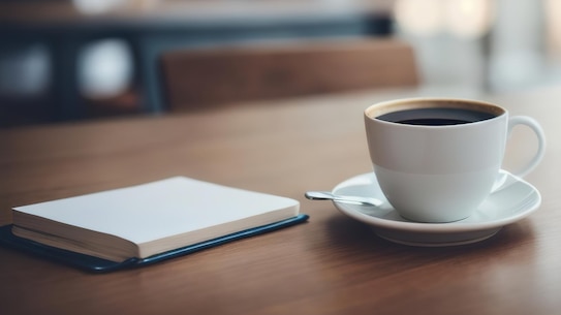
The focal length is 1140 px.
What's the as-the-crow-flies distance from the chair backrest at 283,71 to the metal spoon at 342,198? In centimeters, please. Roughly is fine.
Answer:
76
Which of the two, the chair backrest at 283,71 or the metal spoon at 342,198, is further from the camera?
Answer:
chair backrest
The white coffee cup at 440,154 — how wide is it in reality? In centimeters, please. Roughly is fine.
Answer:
8
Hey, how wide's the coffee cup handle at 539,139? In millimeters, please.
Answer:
27
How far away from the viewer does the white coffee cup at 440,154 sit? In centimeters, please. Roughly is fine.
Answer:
78
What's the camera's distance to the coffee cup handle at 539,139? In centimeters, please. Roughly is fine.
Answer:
85
